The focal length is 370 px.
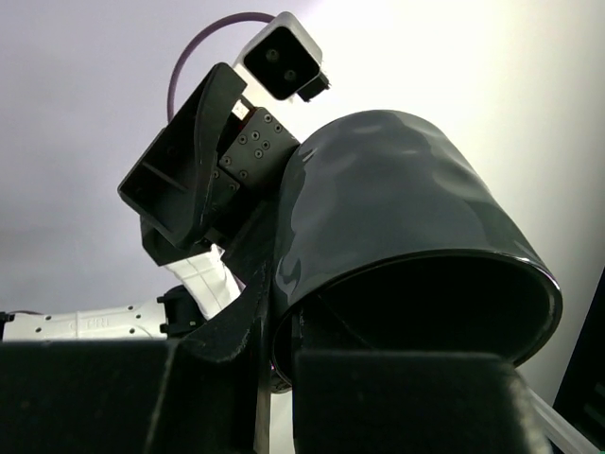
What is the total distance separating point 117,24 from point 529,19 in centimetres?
87.3

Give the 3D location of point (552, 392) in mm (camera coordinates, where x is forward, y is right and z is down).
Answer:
(1517, 1043, 674)

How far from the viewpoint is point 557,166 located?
3.464 ft

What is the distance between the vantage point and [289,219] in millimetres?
131

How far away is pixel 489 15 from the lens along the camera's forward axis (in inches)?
31.84

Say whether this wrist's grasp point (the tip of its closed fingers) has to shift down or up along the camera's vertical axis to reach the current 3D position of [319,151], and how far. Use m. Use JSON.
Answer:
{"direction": "up", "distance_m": 0.049}

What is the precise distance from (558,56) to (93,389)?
117.8 centimetres

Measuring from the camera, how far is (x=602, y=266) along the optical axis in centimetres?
134.5

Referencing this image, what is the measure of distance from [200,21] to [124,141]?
0.846 feet

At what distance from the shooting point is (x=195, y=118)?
0.712ft

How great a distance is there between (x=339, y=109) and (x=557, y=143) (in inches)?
26.22

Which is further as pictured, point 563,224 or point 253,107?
point 563,224

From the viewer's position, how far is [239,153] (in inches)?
9.81

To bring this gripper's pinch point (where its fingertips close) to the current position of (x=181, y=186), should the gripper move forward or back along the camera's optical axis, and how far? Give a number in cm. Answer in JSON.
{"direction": "forward", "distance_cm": 4.3}

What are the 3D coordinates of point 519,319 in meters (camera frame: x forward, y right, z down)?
(0.133, 0.079, 0.033)

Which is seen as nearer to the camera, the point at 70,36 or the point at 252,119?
the point at 252,119

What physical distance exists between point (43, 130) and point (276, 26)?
591 mm

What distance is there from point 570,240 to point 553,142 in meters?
0.403

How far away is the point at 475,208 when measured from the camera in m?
0.105

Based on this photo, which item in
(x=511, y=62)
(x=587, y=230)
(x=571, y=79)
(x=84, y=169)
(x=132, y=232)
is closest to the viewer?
(x=84, y=169)

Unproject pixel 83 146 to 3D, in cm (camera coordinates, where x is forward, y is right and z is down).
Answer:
(66.8, -39.6, -15.2)

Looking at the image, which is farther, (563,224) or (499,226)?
(563,224)

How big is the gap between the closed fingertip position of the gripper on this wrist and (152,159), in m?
0.117

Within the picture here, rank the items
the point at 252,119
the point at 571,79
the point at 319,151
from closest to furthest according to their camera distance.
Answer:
the point at 319,151
the point at 252,119
the point at 571,79

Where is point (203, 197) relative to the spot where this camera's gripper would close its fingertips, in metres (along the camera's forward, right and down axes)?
(0.026, -0.040, -0.033)

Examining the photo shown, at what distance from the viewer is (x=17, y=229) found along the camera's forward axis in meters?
0.688

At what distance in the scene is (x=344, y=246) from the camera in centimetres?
10.1
